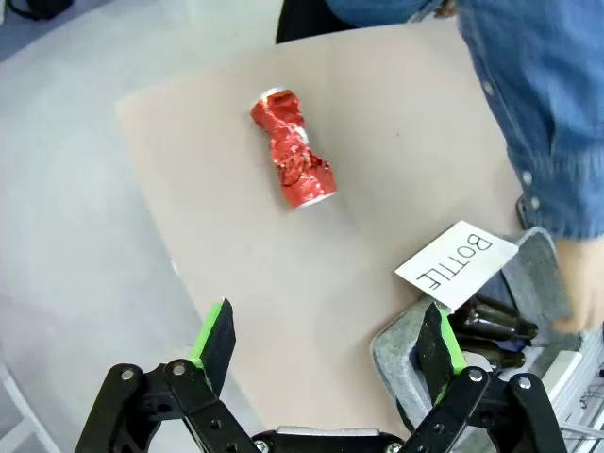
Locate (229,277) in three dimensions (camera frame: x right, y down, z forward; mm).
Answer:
(-78, 49, 358)

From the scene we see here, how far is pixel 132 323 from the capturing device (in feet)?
3.606

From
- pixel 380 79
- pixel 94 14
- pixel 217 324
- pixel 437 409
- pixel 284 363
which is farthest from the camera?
pixel 94 14

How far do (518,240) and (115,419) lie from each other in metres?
0.448

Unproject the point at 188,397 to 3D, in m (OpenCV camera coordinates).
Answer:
(-0.032, 0.047, 0.086)

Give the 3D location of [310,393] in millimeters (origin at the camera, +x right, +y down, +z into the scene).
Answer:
(10, 186, 364)

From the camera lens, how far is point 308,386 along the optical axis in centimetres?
36.4

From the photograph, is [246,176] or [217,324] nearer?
[217,324]

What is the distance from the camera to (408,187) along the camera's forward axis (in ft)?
1.418

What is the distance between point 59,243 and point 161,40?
3.126 feet

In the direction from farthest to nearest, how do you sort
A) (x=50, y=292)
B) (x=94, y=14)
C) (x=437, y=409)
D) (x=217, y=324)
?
(x=94, y=14) > (x=50, y=292) > (x=217, y=324) > (x=437, y=409)

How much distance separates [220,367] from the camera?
119 mm

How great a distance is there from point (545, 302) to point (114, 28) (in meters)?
1.787

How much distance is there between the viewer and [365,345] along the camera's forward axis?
0.389 m

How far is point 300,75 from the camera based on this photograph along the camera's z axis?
40.9 centimetres

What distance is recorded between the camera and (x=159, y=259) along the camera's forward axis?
1.156 m

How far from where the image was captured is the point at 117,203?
3.712 ft

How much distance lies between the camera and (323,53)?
423 millimetres

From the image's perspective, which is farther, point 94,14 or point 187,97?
point 94,14

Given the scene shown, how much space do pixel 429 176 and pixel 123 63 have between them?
1.365 metres

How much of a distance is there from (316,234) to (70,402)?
1258mm

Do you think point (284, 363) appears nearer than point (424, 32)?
Yes

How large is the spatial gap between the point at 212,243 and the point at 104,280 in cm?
97.1
